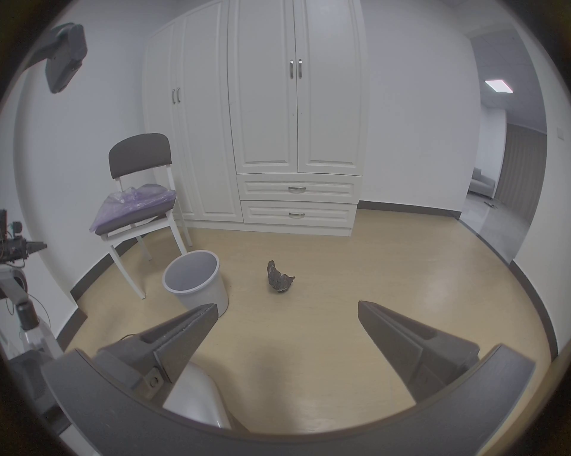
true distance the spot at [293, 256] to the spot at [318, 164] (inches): 22.4
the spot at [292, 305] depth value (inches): 25.0
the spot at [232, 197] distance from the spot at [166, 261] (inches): 25.3
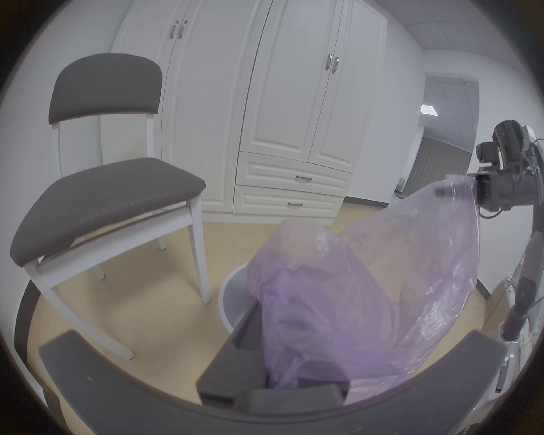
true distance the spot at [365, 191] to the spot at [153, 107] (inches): 88.2
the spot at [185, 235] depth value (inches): 28.9
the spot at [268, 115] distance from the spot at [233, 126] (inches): 7.1
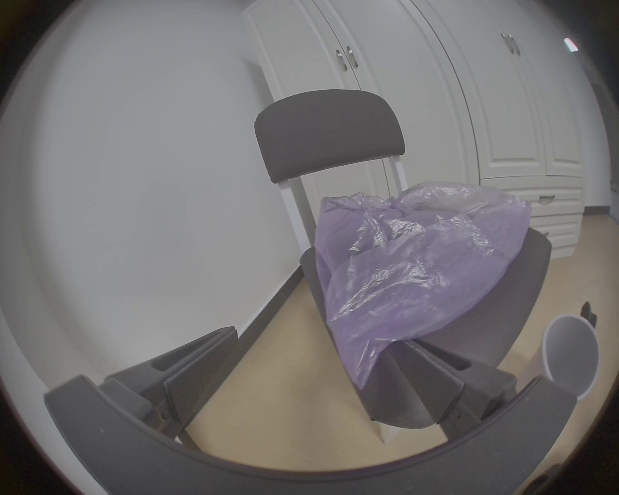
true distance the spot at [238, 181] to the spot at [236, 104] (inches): 18.8
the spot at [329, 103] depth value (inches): 12.7
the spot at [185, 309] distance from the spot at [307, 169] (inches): 23.2
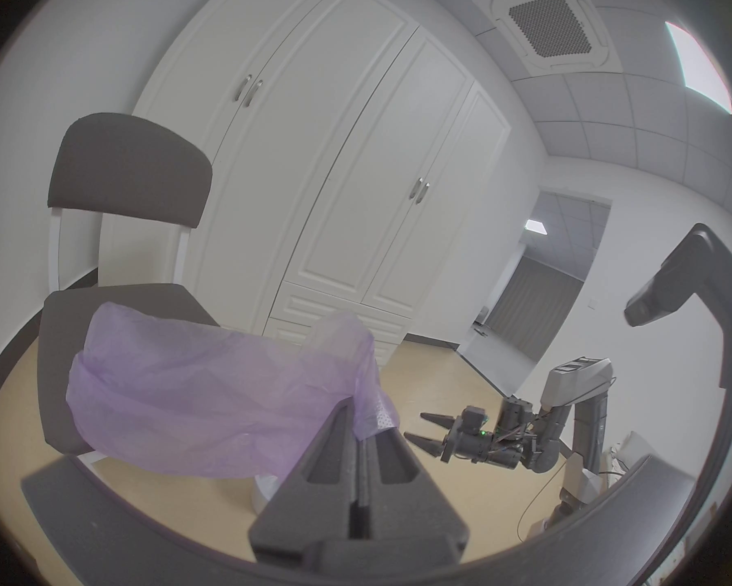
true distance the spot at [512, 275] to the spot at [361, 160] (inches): 240.3
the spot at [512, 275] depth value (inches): 206.5
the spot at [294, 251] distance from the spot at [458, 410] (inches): 58.9
